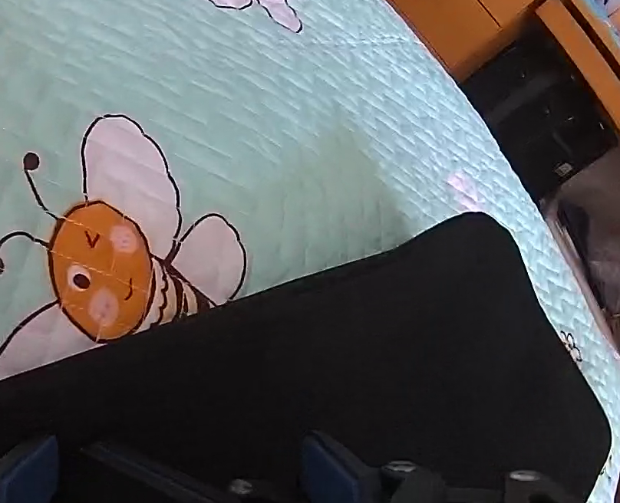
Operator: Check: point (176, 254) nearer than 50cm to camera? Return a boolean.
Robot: True
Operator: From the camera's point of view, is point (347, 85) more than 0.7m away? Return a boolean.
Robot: False
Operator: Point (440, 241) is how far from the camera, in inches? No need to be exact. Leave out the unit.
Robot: 11
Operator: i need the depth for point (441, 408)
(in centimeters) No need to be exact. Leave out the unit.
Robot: 22
